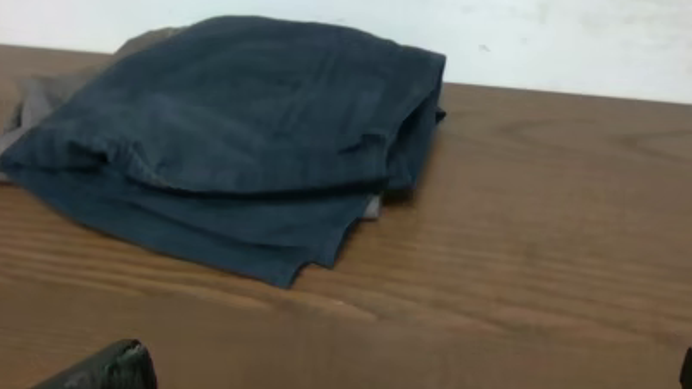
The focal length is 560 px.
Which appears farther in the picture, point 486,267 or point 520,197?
point 520,197

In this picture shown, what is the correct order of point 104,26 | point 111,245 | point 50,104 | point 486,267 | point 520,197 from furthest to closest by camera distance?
point 104,26 → point 50,104 → point 520,197 → point 111,245 → point 486,267

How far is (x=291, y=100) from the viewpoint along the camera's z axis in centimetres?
42.4

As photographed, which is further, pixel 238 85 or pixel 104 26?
pixel 104 26

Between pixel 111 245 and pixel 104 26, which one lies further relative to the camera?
pixel 104 26

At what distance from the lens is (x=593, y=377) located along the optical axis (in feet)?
0.921

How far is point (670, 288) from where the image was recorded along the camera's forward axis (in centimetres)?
33.1

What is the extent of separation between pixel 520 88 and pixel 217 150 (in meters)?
0.341

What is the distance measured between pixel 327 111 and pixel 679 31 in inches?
14.43

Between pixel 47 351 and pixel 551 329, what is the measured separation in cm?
26.7

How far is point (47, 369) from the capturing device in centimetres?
30.0

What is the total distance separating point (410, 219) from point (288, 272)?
0.320 ft

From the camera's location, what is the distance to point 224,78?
17.44 inches

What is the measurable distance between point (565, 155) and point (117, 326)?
1.168ft

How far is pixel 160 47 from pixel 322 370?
30.0 centimetres

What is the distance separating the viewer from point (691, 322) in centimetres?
30.7

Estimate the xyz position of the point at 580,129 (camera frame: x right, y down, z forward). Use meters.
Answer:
(0.221, -0.060, 0.499)

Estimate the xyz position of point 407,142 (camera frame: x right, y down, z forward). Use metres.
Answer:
(0.046, -0.039, 0.410)

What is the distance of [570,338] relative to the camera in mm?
302

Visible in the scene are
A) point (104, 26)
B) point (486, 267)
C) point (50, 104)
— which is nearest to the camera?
point (486, 267)

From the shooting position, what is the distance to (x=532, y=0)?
516 millimetres

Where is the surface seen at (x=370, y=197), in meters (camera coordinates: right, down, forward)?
(0.018, 0.001, 0.379)

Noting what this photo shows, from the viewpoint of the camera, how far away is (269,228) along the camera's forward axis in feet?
1.187
